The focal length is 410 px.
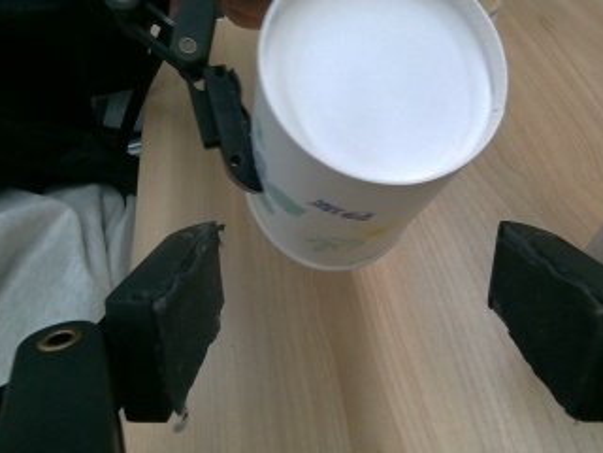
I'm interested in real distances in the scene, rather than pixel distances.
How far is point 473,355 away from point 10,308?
0.236 m

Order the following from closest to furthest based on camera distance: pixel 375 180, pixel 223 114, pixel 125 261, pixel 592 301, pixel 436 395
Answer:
pixel 592 301 → pixel 375 180 → pixel 223 114 → pixel 436 395 → pixel 125 261

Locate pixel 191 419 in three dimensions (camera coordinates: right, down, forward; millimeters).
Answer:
(-56, 99, 213)

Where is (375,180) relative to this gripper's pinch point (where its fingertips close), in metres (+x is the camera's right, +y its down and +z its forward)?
(0.002, -0.017, -0.022)

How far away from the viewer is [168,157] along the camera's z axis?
323 millimetres

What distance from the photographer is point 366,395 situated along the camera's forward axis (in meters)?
0.202

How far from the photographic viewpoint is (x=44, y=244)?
24.6 cm

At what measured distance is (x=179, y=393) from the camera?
73 mm

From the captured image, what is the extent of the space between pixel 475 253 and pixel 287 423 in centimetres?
13.8

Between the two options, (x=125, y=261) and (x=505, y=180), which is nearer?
(x=505, y=180)

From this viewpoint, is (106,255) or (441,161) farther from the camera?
(106,255)

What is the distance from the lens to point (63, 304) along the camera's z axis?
222 millimetres

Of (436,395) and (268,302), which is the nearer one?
(436,395)

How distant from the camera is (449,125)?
9.4 cm

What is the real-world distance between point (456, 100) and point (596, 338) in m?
0.058

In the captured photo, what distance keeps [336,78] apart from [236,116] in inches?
1.88

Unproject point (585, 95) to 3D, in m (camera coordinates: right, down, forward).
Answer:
(0.203, -0.094, 0.280)

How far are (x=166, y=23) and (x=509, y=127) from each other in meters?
0.237

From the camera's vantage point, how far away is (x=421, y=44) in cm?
9.4

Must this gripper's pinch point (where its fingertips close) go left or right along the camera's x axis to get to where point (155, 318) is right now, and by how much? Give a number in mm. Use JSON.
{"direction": "left", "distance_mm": 38}

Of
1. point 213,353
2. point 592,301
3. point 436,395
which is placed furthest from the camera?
point 213,353

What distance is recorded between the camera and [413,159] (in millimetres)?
93

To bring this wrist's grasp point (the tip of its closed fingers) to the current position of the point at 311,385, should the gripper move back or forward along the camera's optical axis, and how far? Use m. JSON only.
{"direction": "forward", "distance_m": 0.098}

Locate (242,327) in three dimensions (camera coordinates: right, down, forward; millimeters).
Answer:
(-33, 57, 235)

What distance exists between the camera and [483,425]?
0.606 feet

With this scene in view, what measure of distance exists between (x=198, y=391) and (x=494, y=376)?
0.152 meters

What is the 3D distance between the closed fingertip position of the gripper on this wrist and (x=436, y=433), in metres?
0.127
